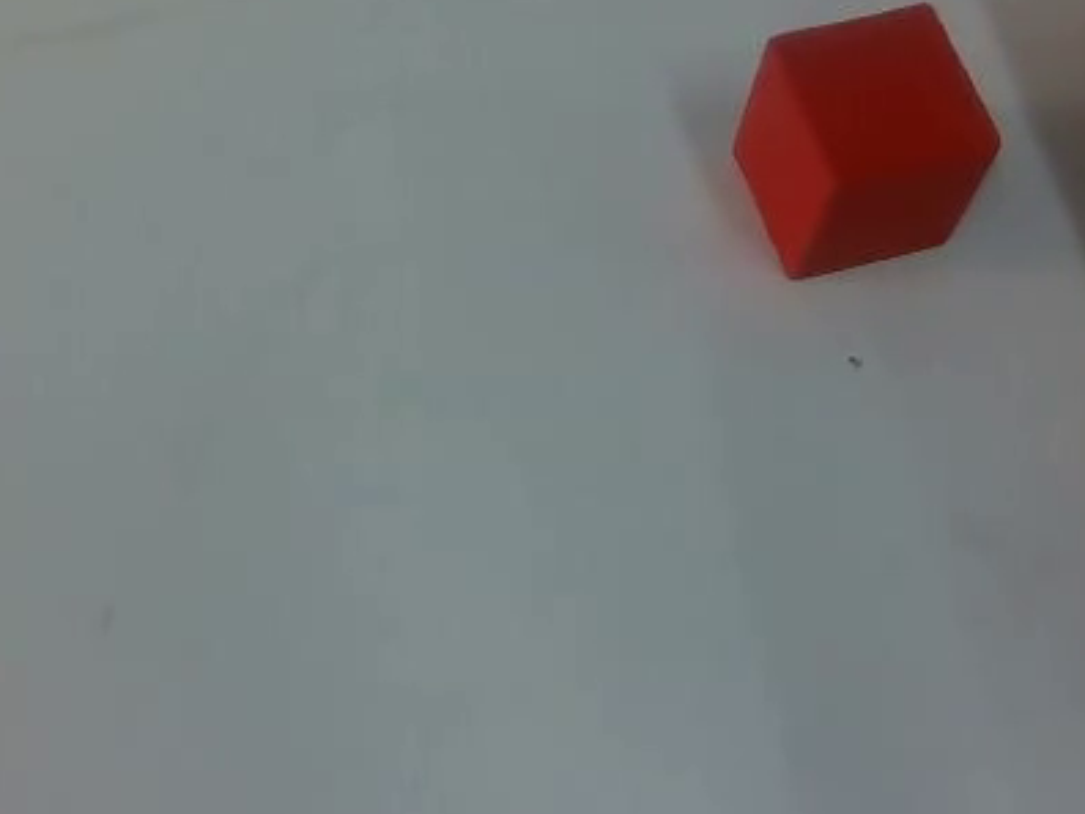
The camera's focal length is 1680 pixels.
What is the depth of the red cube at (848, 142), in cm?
45.9
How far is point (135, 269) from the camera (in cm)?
46.5
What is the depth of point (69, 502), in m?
0.434
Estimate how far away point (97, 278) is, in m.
0.464
